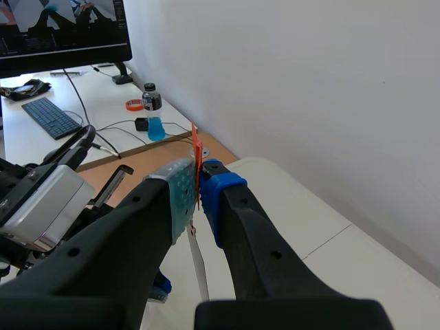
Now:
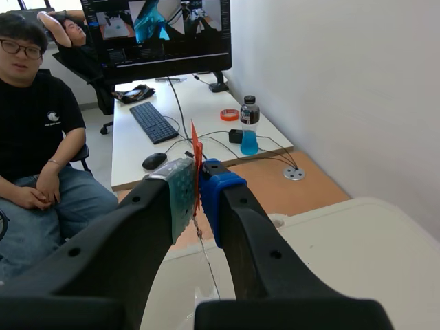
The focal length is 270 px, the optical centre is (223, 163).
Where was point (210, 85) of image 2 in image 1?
[113, 77]
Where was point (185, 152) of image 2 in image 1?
[92, 144]
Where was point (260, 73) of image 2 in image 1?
[161, 63]
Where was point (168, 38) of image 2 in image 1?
[57, 27]
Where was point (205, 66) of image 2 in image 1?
[104, 57]
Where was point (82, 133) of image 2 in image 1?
out of view
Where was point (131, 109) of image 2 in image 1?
[24, 106]
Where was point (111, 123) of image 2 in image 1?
[1, 127]
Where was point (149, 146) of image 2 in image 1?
[50, 142]
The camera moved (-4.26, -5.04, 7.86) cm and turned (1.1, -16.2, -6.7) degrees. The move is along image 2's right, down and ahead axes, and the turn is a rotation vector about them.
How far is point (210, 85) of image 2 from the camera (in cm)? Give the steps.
In image 1: (113, 77)
Lens distortion: small
Corrected for the turn = (113, 77) rotated by (-1.1, 16.2, 6.7) degrees = (204, 81)
Shift in x = 204 - 210 = -6 px, too small to triangulate
Estimated depth ~ 157.2 cm
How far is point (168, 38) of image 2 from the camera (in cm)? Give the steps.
In image 1: (57, 27)
Lens distortion: small
Corrected for the turn = (57, 27) rotated by (-1.1, 16.2, 6.7) degrees = (164, 36)
Shift in x = 164 - 168 = -4 px, too small to triangulate
Estimated depth ~ 118.6 cm
